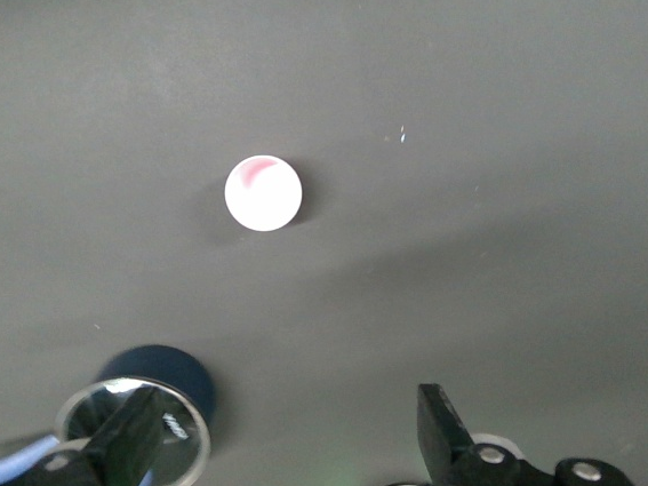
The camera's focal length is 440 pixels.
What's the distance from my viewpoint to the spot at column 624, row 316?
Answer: Around 61.1 cm
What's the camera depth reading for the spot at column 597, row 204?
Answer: Around 56.3 cm
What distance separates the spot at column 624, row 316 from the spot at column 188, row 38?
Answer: Around 66.2 cm
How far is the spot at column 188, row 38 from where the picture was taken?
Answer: Around 47.6 cm
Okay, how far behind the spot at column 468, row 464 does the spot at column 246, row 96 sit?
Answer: Around 39.4 cm
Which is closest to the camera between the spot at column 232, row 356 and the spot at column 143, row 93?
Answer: The spot at column 143, row 93
